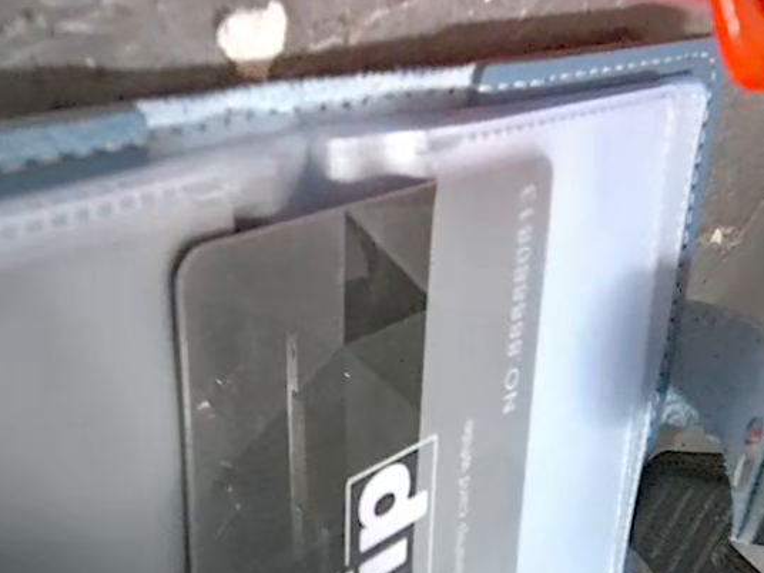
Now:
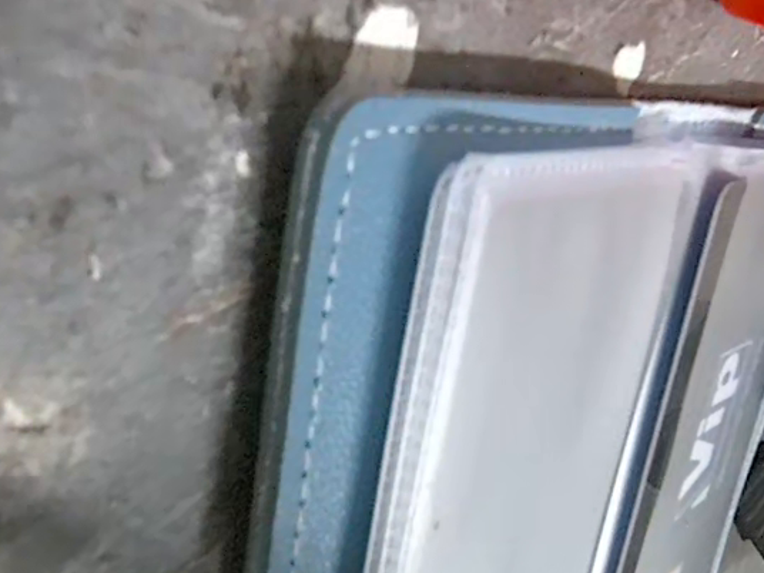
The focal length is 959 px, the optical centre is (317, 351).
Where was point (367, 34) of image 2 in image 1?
out of view
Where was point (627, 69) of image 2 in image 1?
[253, 42]
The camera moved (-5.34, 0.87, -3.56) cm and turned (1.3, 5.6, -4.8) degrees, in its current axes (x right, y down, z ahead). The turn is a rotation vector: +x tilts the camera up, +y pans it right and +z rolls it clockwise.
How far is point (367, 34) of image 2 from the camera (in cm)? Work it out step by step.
Match in image 1: out of view, so can't triangulate
Depth ≈ 8.7 cm
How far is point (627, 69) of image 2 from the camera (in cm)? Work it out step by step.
Match in image 1: (253, 42)
Lens distortion: small, but non-square pixels can throw off triangulation
Depth ≈ 12.6 cm
